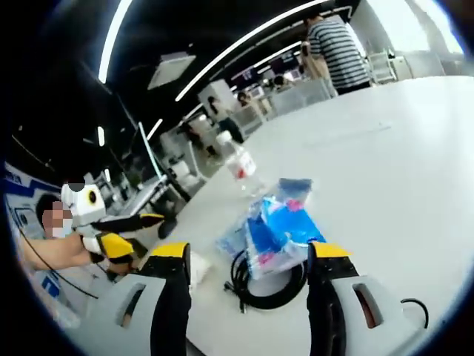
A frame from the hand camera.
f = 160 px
(1) What's the camera depth reading for the blue packets at (277, 230) in millimeters?
Solution: Approx. 216 millimeters
(2) What's the camera depth reading for the surface at (252, 78) in millimeters?
Solution: Approx. 3032 millimeters
(3) What's the camera depth reading for the surface at (228, 261) in millimeters?
Solution: Approx. 259 millimeters
(4) What's the camera depth reading for the surface at (199, 287) in millimeters?
Solution: Approx. 228 millimeters
(5) What's the camera depth reading for the surface at (168, 129) in millimeters?
Solution: Approx. 4441 millimeters
(6) What's the camera depth reading for the surface at (250, 78) in millimeters?
Solution: Approx. 3040 millimeters
